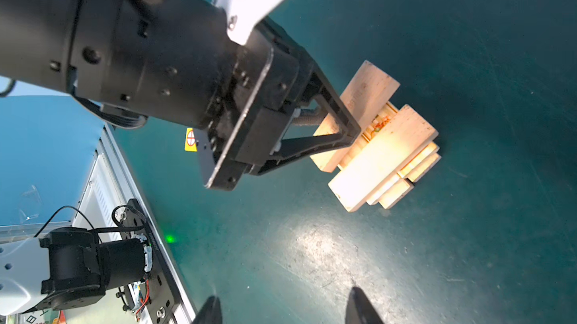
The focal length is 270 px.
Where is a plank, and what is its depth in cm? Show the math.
Pixel: (403, 138)
Edge pixels: (366, 145), (393, 171)
Apparent size = sqrt((393 - 366)^2 + (171 - 145)^2) = 37 px
True size ≈ 2.4 cm
Distance = focal length * true size / apparent size = 270 * 2.4 / 37 = 17.5 cm
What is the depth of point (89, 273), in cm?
33.6
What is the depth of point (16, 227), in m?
0.61
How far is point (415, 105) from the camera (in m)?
0.21
